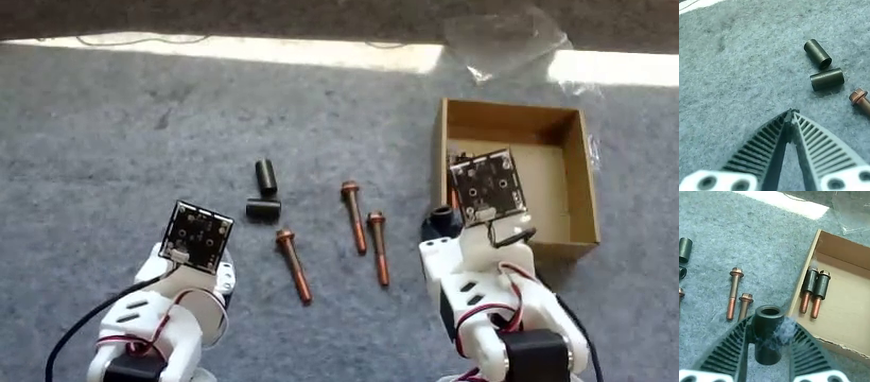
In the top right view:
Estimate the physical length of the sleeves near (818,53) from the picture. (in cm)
3.9 cm
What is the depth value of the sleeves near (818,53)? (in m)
0.228 m
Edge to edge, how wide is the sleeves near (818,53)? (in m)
0.018 m
